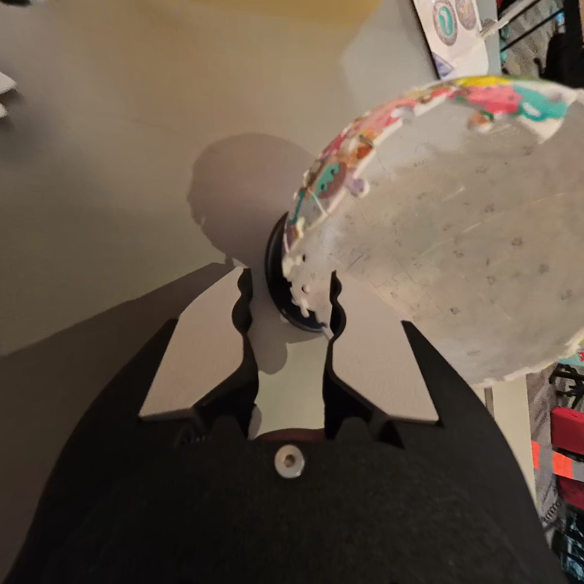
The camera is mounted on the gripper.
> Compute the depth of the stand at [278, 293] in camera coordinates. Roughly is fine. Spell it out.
fifteen centimetres
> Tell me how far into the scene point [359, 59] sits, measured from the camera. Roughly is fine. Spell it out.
twenty-one centimetres
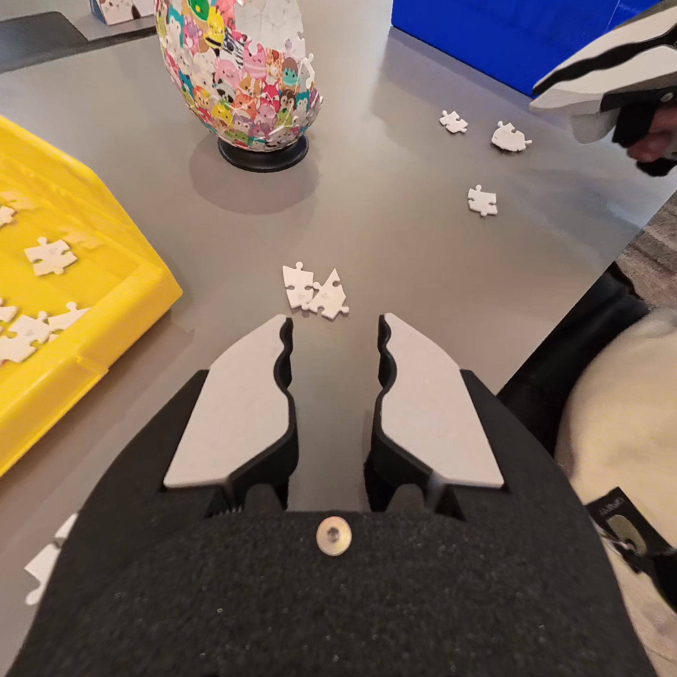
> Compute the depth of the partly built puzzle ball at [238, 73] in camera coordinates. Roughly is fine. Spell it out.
nineteen centimetres
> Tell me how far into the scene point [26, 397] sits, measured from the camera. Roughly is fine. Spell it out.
thirteen centimetres
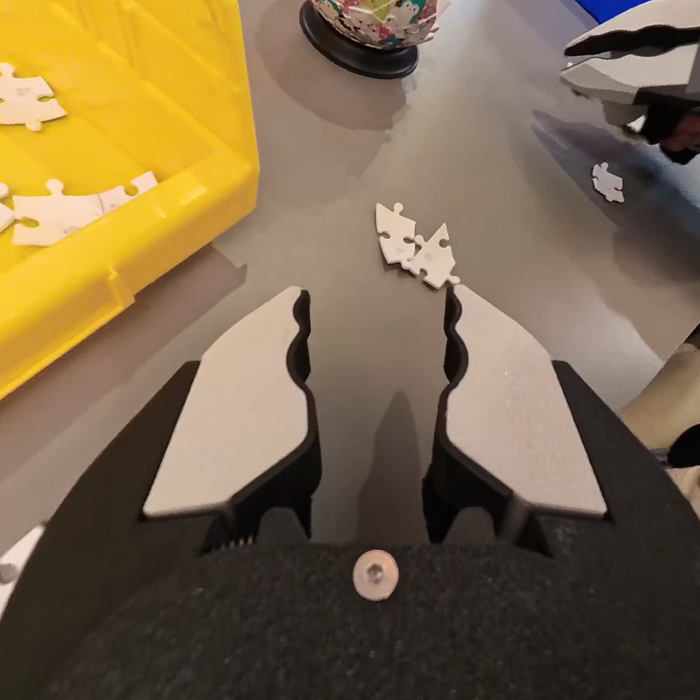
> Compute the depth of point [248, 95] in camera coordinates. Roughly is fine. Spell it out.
twelve centimetres
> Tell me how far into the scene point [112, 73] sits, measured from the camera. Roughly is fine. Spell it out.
fifteen centimetres
